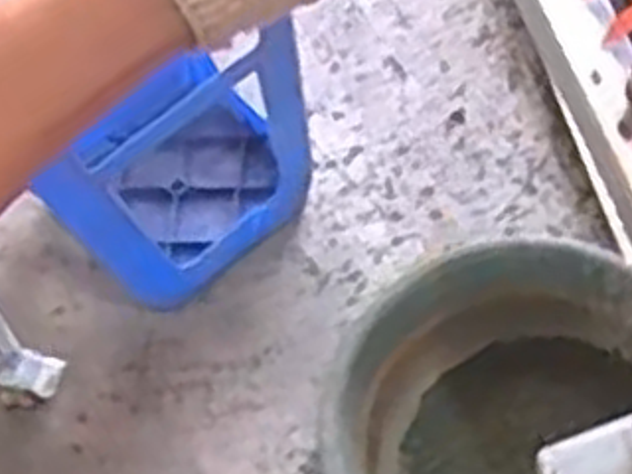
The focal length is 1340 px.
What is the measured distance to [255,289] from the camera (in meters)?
1.62

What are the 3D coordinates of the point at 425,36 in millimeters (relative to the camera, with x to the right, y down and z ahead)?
(141, -256, 1733)

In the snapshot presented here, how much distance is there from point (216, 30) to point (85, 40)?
0.125ft

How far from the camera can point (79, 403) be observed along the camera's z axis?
1572 millimetres

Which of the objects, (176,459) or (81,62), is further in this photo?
(176,459)

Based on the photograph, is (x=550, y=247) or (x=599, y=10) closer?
(x=599, y=10)

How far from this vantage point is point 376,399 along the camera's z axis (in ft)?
4.68

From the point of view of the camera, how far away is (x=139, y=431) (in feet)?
5.08

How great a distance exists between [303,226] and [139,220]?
194mm

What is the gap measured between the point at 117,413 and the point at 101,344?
8.8cm

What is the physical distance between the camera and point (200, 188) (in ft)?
5.41

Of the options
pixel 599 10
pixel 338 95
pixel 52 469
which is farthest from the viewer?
pixel 338 95

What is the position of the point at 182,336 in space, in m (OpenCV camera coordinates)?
(-0.155, 0.117, 1.597)

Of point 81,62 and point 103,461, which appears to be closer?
point 81,62

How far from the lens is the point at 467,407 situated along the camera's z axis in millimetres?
1449

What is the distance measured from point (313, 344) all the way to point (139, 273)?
0.781 ft

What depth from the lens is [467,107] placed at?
1.67 metres

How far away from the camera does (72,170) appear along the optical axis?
5.373 ft

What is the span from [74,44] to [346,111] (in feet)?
4.31

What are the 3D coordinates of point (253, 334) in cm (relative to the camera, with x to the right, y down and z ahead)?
(-7.2, 11.4, 157.6)

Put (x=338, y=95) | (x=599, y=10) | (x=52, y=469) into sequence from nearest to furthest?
(x=599, y=10) → (x=52, y=469) → (x=338, y=95)

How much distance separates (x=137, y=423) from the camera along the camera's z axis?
1.55m

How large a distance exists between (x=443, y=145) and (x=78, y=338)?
49.1cm
